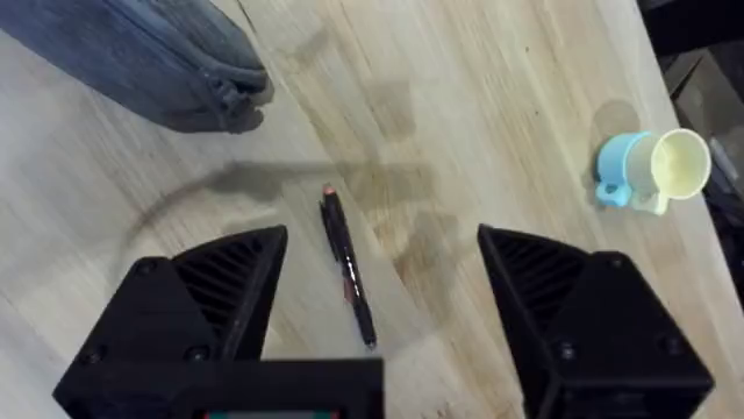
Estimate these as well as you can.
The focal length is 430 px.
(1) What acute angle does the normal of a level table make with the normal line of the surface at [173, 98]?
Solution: 63°
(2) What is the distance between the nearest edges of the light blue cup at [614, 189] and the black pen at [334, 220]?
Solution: 0.22 metres
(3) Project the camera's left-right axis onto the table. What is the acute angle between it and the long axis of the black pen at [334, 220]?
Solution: 75°
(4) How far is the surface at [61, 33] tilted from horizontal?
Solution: 51°
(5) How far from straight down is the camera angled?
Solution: 17°
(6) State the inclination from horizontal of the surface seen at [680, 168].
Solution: 34°
